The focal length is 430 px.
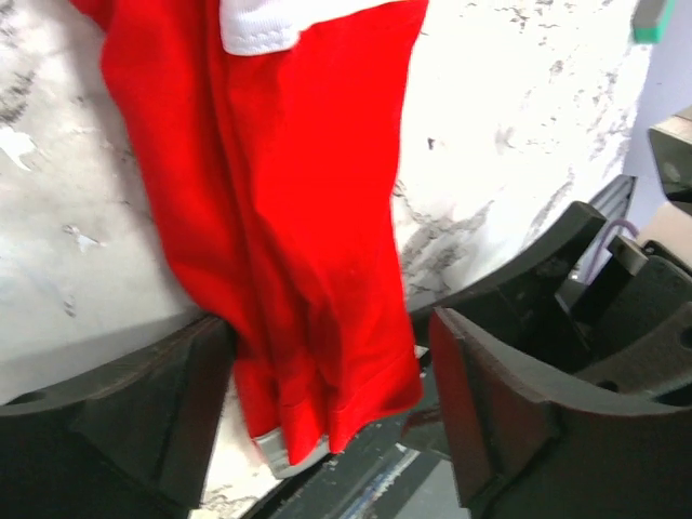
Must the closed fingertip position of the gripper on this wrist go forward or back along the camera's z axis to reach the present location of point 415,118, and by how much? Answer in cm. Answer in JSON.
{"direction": "forward", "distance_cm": 5.1}

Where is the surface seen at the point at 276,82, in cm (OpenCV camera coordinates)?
(-1.8, -4.6, 10.6)

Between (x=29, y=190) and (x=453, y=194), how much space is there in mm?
204

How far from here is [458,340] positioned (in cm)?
11.0

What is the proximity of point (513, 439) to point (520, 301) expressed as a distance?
0.17 m

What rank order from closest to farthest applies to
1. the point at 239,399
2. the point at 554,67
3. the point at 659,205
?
the point at 239,399, the point at 554,67, the point at 659,205

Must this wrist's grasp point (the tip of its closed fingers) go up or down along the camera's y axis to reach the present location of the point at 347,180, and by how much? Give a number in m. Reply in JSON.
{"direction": "up", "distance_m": 0.046}

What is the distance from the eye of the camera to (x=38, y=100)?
95mm

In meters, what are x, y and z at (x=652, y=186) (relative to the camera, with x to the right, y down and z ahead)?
(0.421, -0.109, 0.583)

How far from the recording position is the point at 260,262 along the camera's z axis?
0.13 meters

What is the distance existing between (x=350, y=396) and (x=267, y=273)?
68 mm

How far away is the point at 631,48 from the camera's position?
1.406 ft

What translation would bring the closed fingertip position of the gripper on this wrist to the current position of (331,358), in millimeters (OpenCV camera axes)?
(0, 15, 4)

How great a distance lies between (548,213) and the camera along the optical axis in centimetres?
39.1

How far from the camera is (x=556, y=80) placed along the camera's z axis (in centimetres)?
31.0

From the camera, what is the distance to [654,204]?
1.937 ft

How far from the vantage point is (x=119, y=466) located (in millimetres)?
75

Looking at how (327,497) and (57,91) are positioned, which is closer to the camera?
(57,91)

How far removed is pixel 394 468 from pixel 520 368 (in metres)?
0.25

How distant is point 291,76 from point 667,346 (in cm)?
15.0

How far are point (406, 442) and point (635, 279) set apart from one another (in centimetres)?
12.3

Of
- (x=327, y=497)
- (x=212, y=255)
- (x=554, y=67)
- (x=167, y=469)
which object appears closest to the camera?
(x=167, y=469)

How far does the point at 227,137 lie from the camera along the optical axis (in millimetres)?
111

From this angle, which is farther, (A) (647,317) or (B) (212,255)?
(A) (647,317)

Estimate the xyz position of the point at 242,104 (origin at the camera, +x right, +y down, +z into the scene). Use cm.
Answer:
(-2.7, -4.1, 10.7)

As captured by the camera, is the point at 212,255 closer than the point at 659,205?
Yes

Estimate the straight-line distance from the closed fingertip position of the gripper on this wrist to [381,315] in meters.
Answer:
0.03
